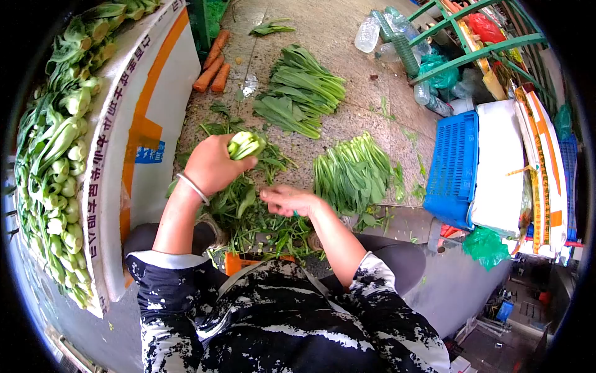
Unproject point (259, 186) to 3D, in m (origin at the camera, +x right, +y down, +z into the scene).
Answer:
(-0.122, -0.026, 0.578)

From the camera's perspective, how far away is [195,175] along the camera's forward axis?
0.672ft

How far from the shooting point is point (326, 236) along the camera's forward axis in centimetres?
38.8

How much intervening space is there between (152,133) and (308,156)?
46.4 centimetres

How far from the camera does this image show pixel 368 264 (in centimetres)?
34.2

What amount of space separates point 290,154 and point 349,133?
240 millimetres

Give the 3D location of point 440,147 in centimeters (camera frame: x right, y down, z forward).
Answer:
(72.7, -24.6, 76.5)

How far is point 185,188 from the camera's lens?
201 millimetres

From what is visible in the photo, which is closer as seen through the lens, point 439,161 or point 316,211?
point 316,211

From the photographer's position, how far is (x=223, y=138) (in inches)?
9.54

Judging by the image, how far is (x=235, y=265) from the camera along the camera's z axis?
66.6 centimetres

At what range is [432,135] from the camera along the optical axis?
816 millimetres

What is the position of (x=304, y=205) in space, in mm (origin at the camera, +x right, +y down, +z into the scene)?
(11, 21, 398)

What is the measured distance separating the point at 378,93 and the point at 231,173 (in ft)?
2.458

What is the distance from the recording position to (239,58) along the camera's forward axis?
514 millimetres

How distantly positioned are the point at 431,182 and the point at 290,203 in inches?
31.04

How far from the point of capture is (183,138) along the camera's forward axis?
1.623 ft

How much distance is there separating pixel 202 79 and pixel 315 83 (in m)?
0.349

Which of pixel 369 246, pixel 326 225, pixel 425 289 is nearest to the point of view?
pixel 326 225

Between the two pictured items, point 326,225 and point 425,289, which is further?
point 425,289

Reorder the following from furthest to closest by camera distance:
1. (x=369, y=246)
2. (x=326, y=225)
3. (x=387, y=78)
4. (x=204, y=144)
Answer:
(x=387, y=78) → (x=369, y=246) → (x=326, y=225) → (x=204, y=144)

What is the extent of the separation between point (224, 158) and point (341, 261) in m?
0.292

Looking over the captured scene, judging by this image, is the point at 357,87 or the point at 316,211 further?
the point at 357,87
